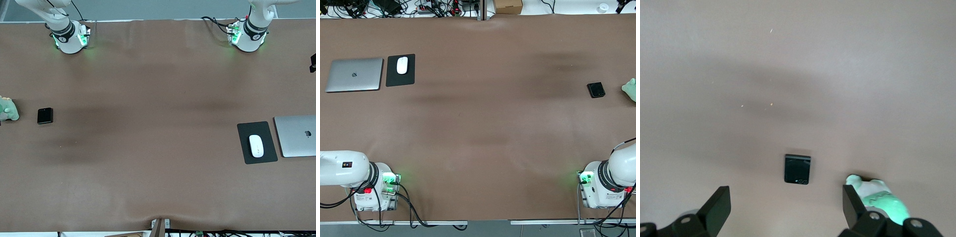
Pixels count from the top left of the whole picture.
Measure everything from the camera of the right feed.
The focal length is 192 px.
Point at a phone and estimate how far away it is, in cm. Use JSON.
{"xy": [797, 169], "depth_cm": 53.6}
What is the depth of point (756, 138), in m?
0.531
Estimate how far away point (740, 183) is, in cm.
57.3
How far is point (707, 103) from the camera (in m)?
0.518
